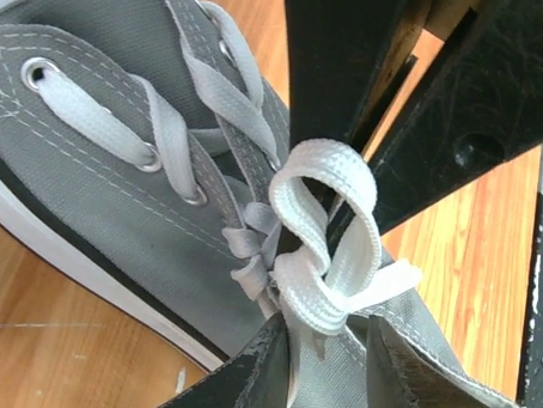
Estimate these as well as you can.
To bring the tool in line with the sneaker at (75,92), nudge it left.
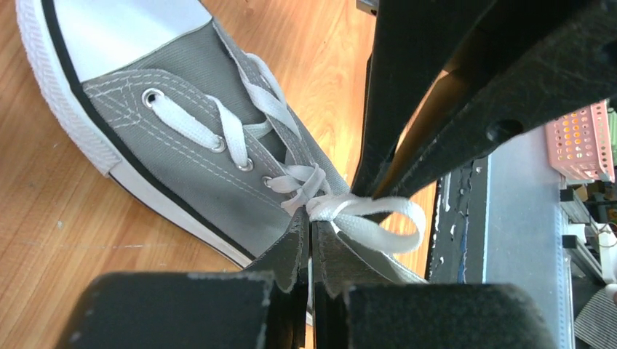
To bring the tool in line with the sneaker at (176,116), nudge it left.
